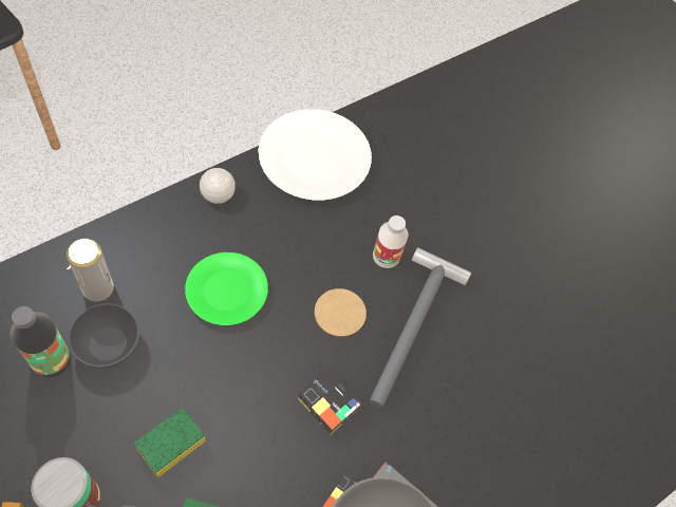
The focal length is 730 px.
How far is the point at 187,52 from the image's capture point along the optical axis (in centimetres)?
241.6

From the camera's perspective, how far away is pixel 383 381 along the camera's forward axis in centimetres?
122.6

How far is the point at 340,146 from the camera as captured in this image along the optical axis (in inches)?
58.67

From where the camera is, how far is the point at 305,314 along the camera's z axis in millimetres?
1300

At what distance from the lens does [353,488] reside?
1048 millimetres

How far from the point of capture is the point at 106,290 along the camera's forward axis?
1.253m

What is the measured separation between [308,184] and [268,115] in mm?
950

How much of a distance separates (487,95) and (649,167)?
1.242ft

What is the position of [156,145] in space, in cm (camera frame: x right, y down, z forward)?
(-55.0, -32.9, 221.8)

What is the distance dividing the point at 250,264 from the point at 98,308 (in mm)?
272

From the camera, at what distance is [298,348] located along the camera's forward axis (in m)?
1.267

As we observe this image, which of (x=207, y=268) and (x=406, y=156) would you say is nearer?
(x=207, y=268)

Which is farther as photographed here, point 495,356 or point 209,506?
point 495,356

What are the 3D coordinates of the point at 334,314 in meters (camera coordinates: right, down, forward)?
(-0.007, 0.109, 1.302)

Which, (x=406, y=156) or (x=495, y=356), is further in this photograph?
(x=406, y=156)

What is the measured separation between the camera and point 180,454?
1126 millimetres

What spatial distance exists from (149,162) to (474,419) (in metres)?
1.359
